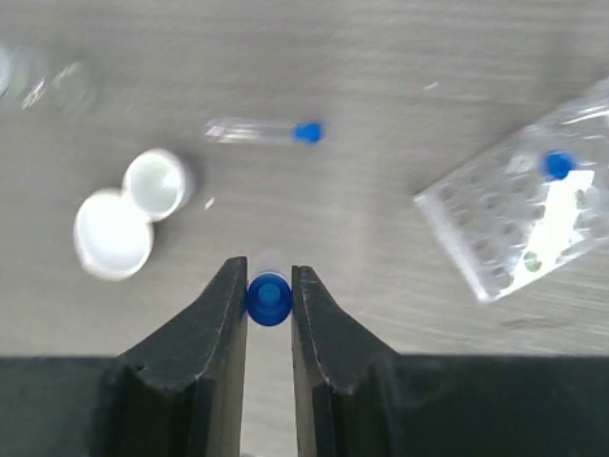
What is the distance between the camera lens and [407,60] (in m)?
0.33

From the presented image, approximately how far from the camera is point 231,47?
352 millimetres

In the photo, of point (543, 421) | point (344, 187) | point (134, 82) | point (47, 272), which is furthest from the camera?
point (47, 272)

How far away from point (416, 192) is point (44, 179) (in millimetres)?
294

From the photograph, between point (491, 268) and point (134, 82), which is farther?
point (134, 82)

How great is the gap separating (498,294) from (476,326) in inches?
1.02

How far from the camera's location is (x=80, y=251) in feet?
1.23

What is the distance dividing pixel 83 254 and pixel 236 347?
1.032ft

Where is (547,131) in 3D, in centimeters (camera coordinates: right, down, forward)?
(14.8, -5.9, 31.4)

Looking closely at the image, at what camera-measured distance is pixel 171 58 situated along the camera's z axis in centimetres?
36.3

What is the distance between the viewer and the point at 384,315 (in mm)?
352

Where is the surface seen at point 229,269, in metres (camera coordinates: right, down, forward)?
(-0.020, 0.011, 0.135)

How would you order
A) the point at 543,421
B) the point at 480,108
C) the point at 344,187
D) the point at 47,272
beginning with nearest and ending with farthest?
the point at 543,421 → the point at 480,108 → the point at 344,187 → the point at 47,272

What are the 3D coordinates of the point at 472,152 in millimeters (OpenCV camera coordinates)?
(106, -49, 325)

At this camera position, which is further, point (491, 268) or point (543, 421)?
point (491, 268)

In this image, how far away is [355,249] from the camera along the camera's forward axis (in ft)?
1.15

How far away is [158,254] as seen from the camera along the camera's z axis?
386 mm

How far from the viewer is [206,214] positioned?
373 millimetres

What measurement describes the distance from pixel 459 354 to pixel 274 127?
198 millimetres

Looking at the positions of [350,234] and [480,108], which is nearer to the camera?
[480,108]

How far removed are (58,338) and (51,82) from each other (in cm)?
21.2

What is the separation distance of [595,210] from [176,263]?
0.933 feet

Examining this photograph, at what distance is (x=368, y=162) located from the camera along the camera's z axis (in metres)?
0.34
